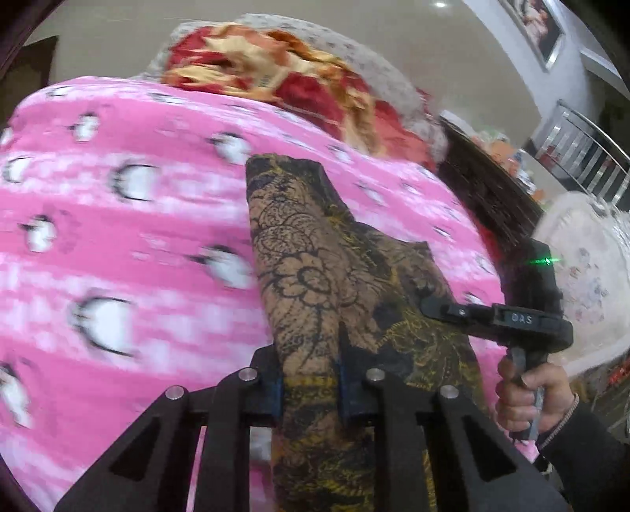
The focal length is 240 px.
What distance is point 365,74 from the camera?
713 millimetres

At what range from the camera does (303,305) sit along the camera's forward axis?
10.3cm

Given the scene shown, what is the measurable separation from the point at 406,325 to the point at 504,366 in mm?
135

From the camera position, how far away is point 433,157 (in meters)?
1.013

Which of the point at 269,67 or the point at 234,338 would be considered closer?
the point at 234,338

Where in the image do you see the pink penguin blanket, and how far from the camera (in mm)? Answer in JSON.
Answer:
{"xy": [118, 244], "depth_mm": 155}

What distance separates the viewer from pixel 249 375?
7.9 cm

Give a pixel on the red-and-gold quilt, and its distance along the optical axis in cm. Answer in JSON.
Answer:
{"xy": [276, 75], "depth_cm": 52.9}

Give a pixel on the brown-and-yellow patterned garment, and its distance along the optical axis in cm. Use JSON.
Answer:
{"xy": [315, 276], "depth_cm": 11.2}

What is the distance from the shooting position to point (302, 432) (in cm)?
7.7

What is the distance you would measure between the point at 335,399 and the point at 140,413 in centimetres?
11.8

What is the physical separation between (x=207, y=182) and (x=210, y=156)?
0.033m

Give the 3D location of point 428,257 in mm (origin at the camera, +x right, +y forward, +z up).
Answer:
(126, 241, 7)

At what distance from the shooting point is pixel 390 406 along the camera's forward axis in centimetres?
6.4

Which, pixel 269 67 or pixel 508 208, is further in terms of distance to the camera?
pixel 508 208

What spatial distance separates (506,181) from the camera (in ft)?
2.730

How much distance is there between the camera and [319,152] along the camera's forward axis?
0.342 meters

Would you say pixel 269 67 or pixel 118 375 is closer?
pixel 118 375

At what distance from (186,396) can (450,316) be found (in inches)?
7.76

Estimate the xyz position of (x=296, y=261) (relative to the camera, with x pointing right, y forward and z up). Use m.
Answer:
(-0.007, 0.115, 0.001)
